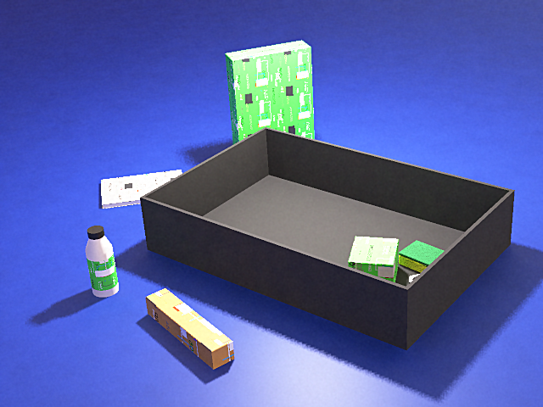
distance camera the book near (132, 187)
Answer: By my estimate, the book near (132, 187) is 2.03 metres from the camera.
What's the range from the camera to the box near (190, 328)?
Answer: The range from the camera to the box near (190, 328) is 1.49 metres.
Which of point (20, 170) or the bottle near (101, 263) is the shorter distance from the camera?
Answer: Between the bottle near (101, 263) and point (20, 170), the nearer to the camera turns out to be the bottle near (101, 263).
